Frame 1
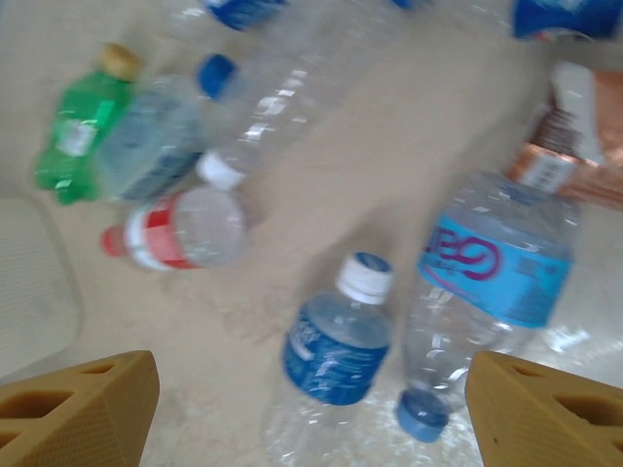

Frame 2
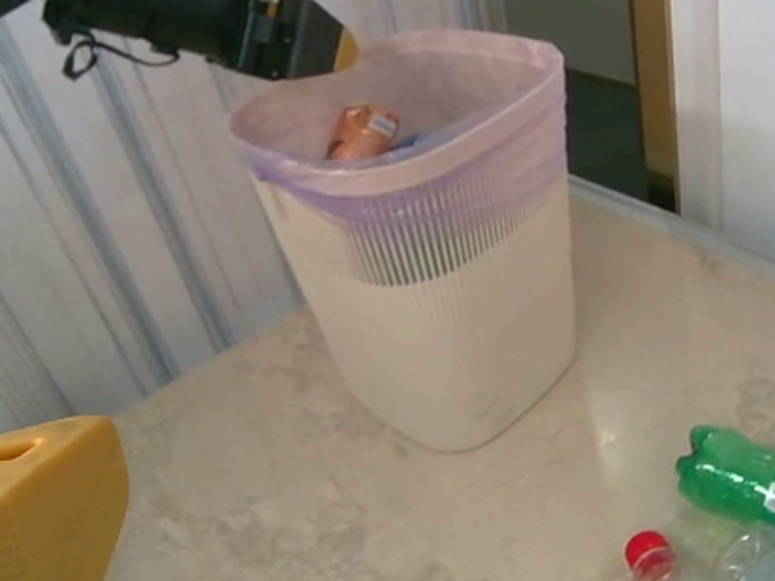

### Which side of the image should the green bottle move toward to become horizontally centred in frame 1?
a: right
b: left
a

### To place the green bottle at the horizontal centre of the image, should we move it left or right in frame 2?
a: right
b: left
b

